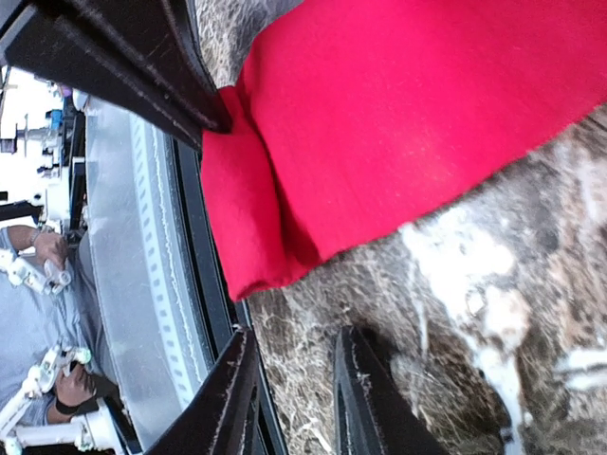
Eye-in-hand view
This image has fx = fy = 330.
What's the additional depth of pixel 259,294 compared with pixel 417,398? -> 5.0 centimeters
